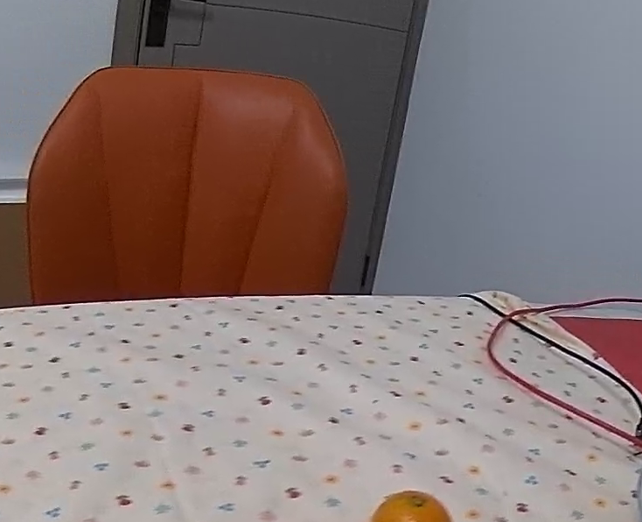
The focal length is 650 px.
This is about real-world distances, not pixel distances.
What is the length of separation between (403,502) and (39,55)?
173.9cm

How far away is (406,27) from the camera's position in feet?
6.389

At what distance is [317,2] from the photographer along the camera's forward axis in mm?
1839

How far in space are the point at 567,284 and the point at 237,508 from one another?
114.6 cm

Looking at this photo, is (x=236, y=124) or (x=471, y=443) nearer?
(x=471, y=443)

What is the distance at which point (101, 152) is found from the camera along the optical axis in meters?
0.951

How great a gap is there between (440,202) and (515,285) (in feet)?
1.398

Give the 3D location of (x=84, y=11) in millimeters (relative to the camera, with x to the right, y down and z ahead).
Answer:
(-655, -719, 1646)

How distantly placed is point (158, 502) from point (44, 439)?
88mm

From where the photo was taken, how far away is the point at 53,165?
2.935 ft

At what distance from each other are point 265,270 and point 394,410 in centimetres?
62.4

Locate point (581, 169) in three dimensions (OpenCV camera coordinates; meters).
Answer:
(0.532, -0.208, 1.278)

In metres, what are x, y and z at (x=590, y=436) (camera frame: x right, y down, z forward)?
(0.191, 0.119, 0.421)

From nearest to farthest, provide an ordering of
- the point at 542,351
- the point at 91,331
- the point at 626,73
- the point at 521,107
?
the point at 91,331 < the point at 542,351 < the point at 626,73 < the point at 521,107

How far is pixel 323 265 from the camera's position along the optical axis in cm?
99.0

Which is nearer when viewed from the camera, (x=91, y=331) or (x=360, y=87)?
(x=91, y=331)

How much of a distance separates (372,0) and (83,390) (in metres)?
1.755

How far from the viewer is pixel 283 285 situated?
100.9 cm

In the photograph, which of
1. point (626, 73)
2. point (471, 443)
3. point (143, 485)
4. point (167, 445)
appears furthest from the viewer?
point (626, 73)

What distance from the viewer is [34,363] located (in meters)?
0.421

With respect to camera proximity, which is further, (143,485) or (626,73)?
(626,73)

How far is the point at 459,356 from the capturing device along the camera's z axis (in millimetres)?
516

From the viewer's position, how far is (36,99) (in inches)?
66.28
